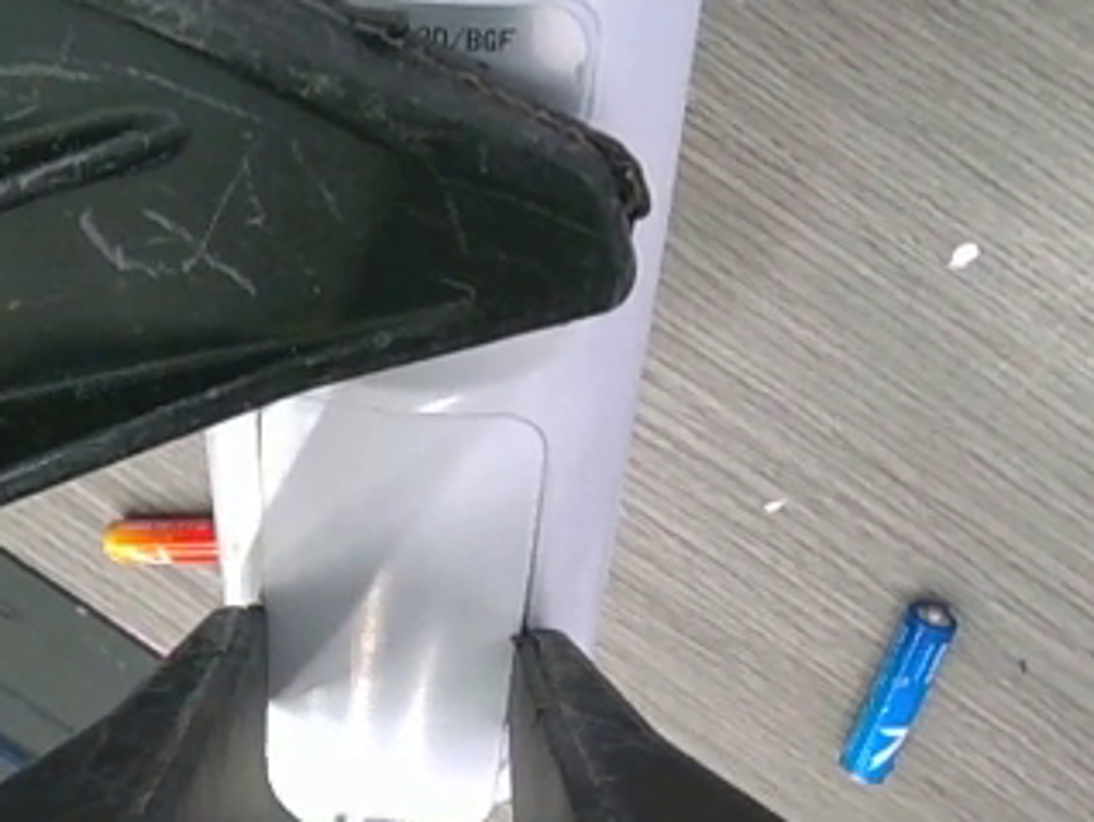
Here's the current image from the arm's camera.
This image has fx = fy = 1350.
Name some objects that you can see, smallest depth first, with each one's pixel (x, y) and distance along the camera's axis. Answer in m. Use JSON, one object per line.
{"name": "blue battery", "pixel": [906, 679], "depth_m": 0.275}
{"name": "orange battery", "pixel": [149, 541], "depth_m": 0.313}

